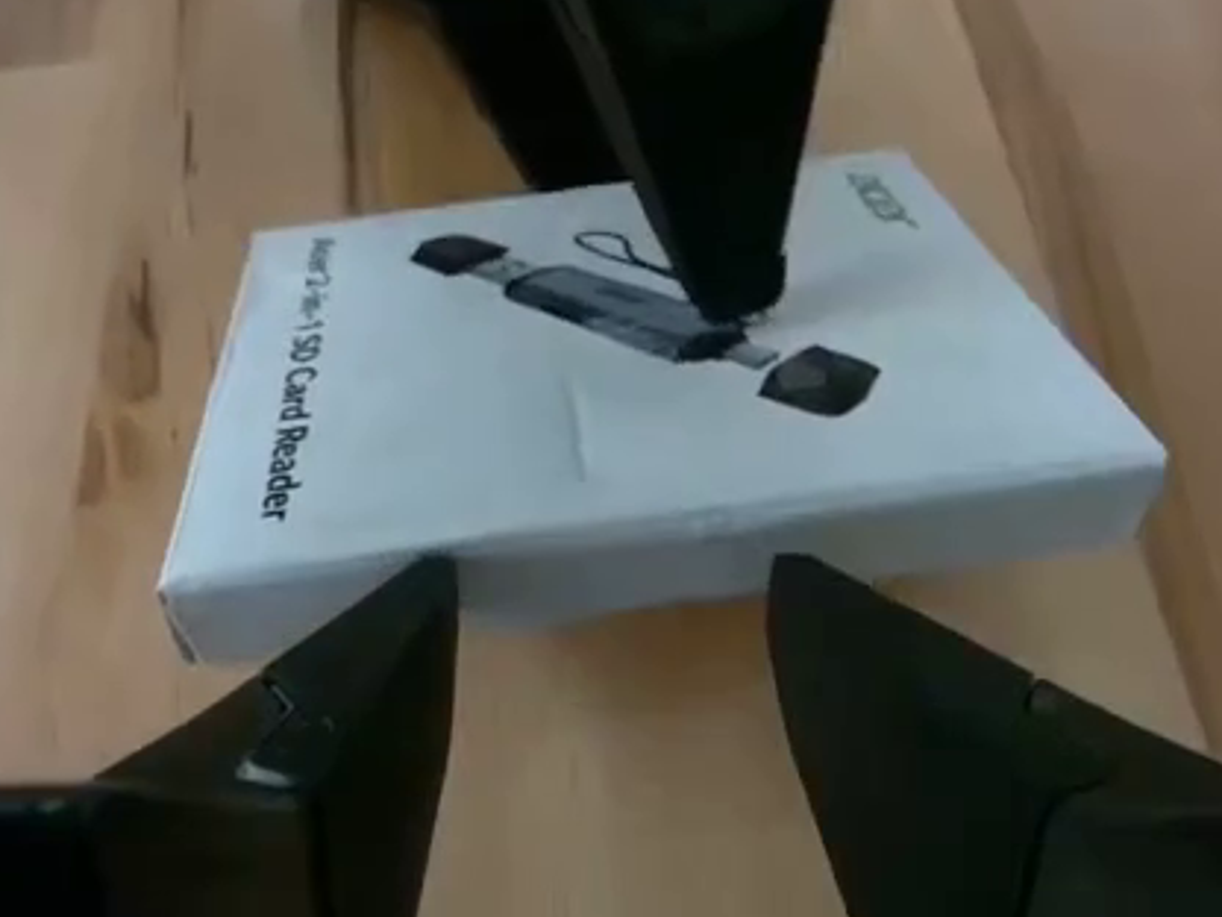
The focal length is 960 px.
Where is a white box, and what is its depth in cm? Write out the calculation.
Position in the image: (453, 415)
Opposite edges: (194, 456), (1061, 338)
Apparent span = sqrt((1061 - 194)**2 + (456 - 338)**2) = 875 px
Real span ~ 11.3 cm
Depth = focal length * real span / apparent span = 960 * 11.3 / 875 = 12.4 cm
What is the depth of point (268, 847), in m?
0.054
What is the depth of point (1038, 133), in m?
0.183
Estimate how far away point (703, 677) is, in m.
0.144
